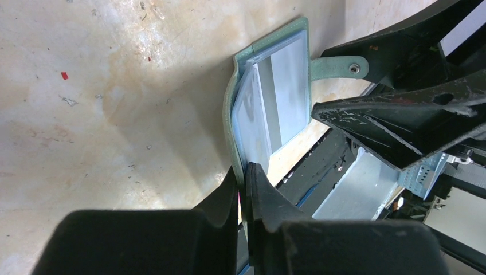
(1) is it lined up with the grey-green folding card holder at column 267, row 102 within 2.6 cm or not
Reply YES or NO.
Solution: YES.
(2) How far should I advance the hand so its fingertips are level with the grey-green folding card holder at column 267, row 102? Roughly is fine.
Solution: Approximately 6 cm.
